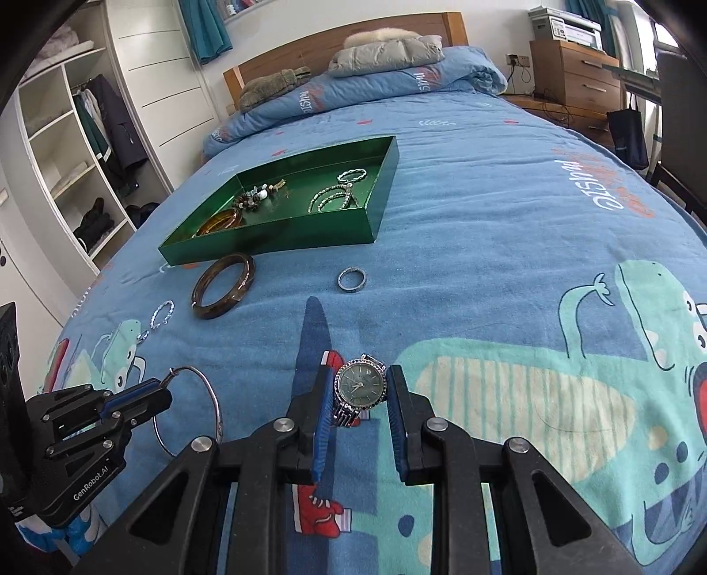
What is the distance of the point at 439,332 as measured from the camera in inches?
6.14

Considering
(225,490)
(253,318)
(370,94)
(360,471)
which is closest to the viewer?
(225,490)

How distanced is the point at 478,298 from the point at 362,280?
8.3 centimetres

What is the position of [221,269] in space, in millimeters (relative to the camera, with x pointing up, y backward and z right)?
(34, -262, -148)

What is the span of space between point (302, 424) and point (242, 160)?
0.84 meters

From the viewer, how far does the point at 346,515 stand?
103mm

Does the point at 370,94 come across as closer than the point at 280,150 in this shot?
No

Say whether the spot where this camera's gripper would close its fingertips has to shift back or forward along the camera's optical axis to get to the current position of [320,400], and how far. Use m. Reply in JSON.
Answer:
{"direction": "back", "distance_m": 0.038}

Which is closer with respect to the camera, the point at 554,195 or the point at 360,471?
the point at 360,471

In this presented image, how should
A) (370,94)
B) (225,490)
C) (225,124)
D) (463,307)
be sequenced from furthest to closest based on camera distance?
(225,124) → (370,94) → (463,307) → (225,490)

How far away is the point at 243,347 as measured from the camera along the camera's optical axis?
187mm

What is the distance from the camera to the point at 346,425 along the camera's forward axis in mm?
135

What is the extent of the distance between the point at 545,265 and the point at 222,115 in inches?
88.41

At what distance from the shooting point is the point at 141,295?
0.30m

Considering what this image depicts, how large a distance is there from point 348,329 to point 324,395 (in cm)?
8.0

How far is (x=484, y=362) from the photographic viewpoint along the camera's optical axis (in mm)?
136

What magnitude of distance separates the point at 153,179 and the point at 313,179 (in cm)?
150.7

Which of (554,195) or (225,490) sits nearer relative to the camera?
(225,490)

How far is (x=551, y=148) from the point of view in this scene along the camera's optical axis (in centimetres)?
31.7

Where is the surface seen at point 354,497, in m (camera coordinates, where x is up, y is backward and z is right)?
(-0.096, -0.109, -0.003)

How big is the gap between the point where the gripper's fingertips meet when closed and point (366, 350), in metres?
0.03

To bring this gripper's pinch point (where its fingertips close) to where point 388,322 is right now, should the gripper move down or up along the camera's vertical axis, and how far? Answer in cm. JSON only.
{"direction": "up", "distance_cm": 2.3}

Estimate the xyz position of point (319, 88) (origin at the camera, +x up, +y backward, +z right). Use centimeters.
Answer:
(100.4, -98.3, -18.9)

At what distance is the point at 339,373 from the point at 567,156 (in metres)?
0.46

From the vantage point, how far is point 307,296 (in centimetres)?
20.1

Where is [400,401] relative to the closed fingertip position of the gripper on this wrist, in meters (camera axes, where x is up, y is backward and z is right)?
(0.002, 0.041, 0.013)

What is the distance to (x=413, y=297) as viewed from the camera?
0.581 ft
